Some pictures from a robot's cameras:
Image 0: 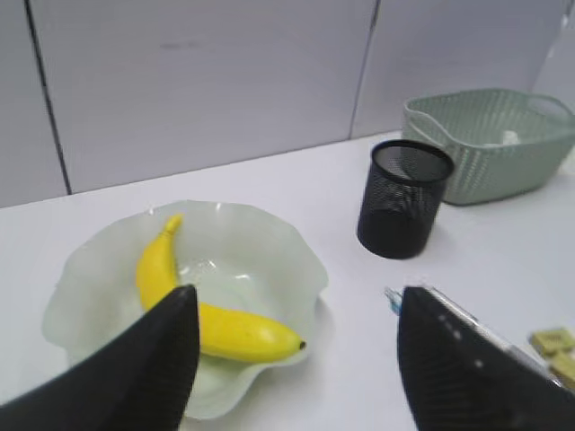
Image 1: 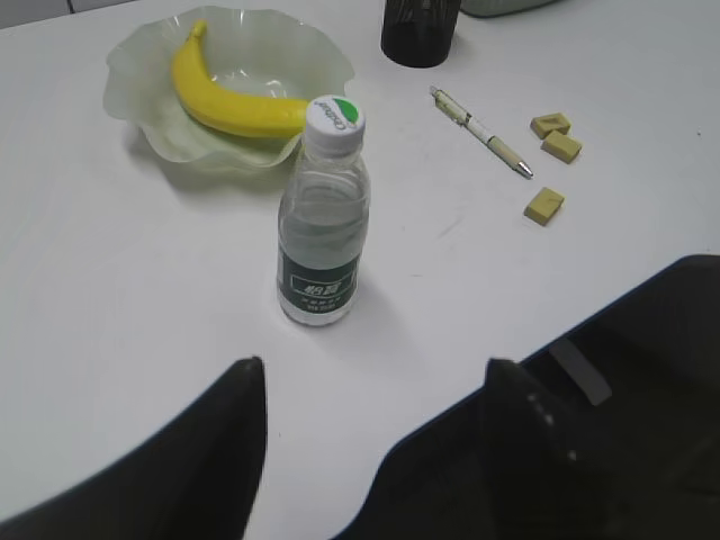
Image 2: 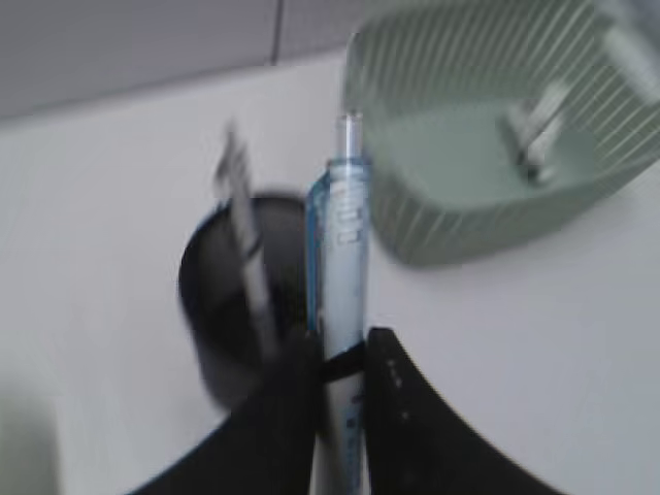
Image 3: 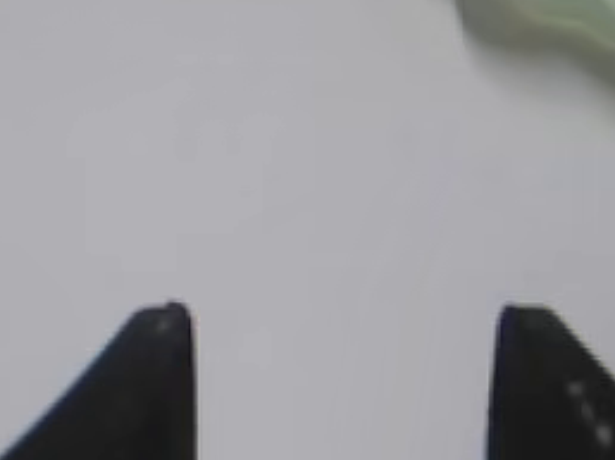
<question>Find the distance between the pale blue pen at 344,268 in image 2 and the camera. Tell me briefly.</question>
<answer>10.6 centimeters, roughly.</answer>
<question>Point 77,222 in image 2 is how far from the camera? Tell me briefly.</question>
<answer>32.8 centimeters or so.</answer>
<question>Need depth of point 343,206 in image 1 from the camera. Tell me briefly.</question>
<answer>Looks like 29.9 centimeters.</answer>
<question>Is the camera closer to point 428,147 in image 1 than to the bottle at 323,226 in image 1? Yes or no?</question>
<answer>no</answer>
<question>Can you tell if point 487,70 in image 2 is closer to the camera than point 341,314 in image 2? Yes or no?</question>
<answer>no</answer>
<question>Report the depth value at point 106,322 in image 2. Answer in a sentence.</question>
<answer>The depth is 30.2 centimeters.</answer>
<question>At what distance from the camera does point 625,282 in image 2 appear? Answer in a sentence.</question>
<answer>It's 36.0 centimeters away.</answer>
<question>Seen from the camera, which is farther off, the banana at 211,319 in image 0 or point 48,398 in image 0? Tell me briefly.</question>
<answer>The banana at 211,319 in image 0, by depth.</answer>
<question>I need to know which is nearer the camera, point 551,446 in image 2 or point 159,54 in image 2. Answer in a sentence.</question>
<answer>That would be point 551,446 in image 2.</answer>
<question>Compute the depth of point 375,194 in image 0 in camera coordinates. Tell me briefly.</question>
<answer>43.4 centimeters from the camera.</answer>
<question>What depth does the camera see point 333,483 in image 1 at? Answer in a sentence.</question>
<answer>Point 333,483 in image 1 sits about 33.0 centimeters away.</answer>
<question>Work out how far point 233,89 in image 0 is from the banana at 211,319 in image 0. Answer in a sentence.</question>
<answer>I'd say 31.1 centimeters.</answer>
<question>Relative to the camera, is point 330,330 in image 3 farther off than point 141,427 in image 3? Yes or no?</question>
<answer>yes</answer>
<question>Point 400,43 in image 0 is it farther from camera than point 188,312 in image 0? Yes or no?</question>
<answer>yes</answer>
